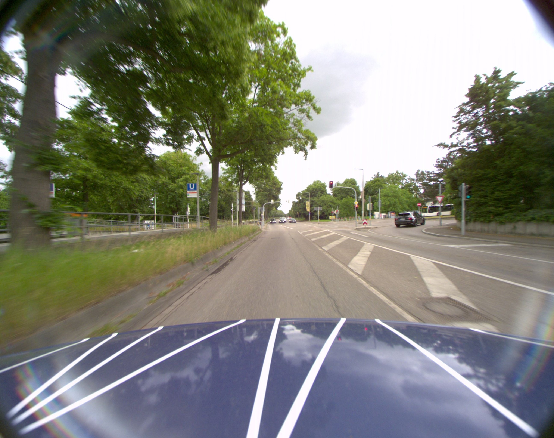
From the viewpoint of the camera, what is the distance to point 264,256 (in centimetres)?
882

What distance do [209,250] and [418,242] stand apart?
11173 mm

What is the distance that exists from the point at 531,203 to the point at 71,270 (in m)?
19.4

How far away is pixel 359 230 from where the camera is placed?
69.9 feet

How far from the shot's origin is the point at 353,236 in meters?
15.8

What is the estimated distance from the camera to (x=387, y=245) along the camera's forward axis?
1033 centimetres

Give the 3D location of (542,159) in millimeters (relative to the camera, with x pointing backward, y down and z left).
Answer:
(-9485, -3018, -12878)

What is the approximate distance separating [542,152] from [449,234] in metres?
6.08

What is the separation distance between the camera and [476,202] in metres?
13.4

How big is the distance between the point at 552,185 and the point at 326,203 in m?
62.2

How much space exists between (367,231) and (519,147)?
36.4ft

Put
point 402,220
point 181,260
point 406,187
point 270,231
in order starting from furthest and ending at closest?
point 406,187 > point 270,231 > point 402,220 > point 181,260

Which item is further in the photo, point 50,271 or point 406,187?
point 406,187

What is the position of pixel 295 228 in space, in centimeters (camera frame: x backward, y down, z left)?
(-2764, 107, -241)

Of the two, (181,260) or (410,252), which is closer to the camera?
(181,260)

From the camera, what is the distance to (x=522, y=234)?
1096 cm

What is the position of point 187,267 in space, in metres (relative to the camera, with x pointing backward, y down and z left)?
(-5.49, 1.29, 2.54)

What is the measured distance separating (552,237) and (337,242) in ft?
33.9

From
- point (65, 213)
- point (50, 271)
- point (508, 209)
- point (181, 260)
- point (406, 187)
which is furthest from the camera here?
point (406, 187)

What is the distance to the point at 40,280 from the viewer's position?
113 inches

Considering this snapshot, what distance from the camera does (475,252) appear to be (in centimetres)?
803

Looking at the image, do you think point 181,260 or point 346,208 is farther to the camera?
point 346,208

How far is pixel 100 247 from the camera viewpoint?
6.15 m
